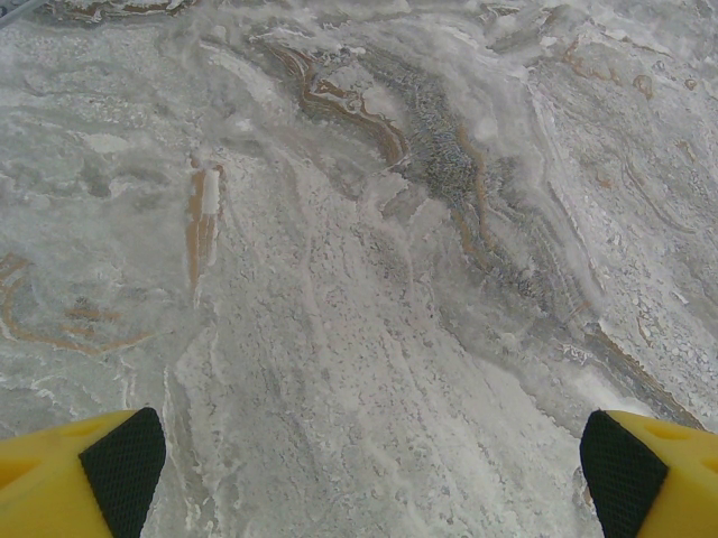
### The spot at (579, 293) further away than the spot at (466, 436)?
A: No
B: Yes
B: Yes

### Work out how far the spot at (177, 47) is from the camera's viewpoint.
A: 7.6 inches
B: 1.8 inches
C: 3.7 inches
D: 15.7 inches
A: 7.6 inches

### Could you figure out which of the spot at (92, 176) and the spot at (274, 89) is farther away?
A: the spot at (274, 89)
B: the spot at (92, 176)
A: the spot at (274, 89)

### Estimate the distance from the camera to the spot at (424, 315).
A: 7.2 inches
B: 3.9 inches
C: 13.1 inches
A: 7.2 inches

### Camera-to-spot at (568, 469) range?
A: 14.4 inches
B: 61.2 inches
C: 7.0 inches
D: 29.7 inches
C: 7.0 inches

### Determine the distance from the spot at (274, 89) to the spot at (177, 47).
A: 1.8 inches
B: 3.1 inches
A: 1.8 inches

